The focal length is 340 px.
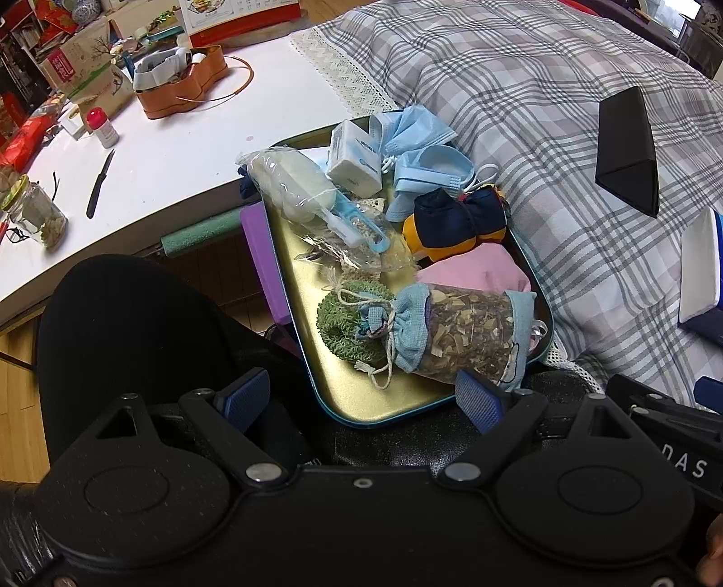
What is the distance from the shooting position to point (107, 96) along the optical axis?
0.433m

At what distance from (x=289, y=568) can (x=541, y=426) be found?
77 millimetres

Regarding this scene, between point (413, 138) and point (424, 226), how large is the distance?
108 mm

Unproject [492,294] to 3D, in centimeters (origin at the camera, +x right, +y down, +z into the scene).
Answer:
(8.9, 0.0, 22.3)

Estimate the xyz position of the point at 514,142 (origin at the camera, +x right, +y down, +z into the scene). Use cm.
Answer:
(14.6, -14.9, 28.3)

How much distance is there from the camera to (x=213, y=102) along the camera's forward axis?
1.488 ft

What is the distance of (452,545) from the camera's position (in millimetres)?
41

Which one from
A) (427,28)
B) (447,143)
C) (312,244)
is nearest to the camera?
(312,244)

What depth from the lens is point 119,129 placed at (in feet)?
1.498

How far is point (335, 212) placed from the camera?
279 mm

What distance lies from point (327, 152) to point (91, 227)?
35.8cm

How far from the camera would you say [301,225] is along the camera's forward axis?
0.295 metres

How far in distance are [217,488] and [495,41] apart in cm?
53.0

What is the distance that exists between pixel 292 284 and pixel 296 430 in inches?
5.13

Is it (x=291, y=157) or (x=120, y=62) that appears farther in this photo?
(x=120, y=62)

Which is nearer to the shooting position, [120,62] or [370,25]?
[370,25]

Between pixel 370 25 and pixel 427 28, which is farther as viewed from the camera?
pixel 370 25

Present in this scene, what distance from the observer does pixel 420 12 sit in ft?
1.349

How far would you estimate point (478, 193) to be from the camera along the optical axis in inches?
10.20

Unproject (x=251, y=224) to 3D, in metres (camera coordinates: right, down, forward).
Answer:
(-0.116, -0.071, 0.325)

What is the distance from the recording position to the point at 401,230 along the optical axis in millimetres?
301

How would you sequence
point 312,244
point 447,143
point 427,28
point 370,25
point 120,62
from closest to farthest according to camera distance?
1. point 312,244
2. point 447,143
3. point 427,28
4. point 370,25
5. point 120,62

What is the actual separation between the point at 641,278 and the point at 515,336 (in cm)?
13.0
